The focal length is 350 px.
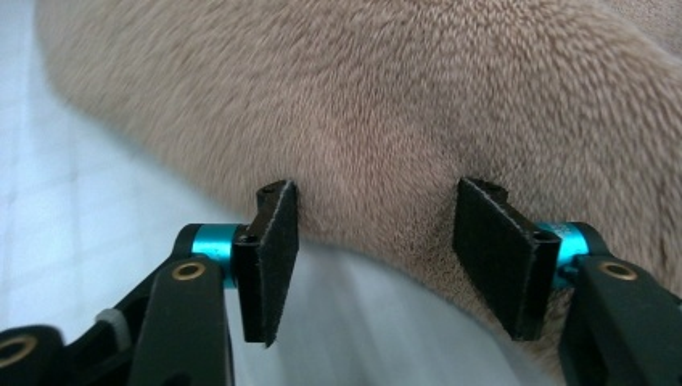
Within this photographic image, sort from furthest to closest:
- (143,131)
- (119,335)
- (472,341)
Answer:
1. (143,131)
2. (472,341)
3. (119,335)

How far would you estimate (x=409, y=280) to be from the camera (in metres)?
0.11

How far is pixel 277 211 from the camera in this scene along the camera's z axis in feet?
0.27

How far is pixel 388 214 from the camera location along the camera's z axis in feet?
0.31

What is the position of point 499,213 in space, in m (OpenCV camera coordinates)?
(0.034, 0.004, 0.075)

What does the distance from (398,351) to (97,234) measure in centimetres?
11.4

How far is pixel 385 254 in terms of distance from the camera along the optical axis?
104 mm

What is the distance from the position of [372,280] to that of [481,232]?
0.05 m

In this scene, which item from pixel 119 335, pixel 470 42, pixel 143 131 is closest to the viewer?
pixel 119 335

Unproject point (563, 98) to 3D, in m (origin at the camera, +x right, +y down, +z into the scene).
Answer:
(0.050, -0.021, 0.078)

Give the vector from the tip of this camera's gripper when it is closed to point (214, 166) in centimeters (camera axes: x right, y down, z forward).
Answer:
(-4.9, -1.5, 0.0)

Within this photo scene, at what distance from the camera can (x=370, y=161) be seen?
9.4 centimetres

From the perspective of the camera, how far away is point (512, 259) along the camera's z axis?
0.07 metres

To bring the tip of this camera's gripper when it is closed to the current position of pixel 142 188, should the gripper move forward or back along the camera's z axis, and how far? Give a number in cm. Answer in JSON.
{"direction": "forward", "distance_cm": 2.5}

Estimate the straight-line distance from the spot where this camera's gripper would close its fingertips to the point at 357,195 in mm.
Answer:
18

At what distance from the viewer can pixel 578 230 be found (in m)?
0.07

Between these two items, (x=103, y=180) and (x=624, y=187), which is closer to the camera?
(x=624, y=187)

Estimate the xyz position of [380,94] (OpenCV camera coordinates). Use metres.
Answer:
(0.010, -0.026, 0.091)

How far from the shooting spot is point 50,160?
14.6cm

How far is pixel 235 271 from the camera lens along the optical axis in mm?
72

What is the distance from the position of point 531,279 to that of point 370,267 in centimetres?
5.5

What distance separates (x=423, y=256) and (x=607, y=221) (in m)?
0.04

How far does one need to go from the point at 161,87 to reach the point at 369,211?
82 mm

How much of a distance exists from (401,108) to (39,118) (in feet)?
0.55

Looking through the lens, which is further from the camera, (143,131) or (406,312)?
(143,131)

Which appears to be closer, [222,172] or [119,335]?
[119,335]

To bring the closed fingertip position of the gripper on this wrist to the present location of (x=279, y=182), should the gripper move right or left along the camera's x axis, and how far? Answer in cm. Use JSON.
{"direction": "left", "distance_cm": 2.6}
